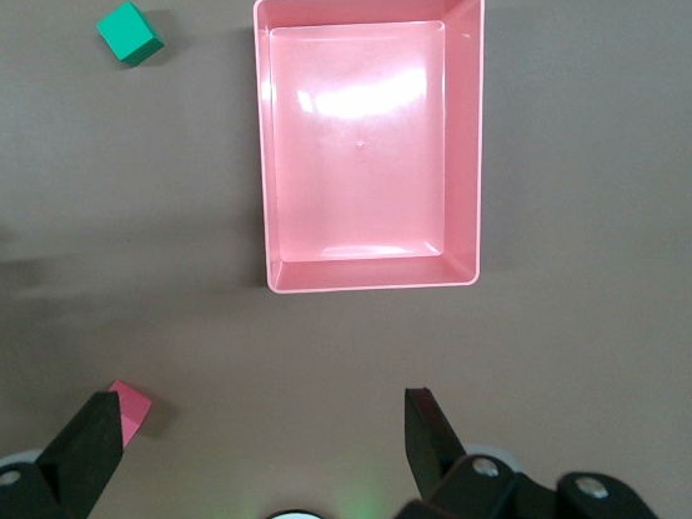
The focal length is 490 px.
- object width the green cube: 2.1 in.
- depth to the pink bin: 23.6 in.
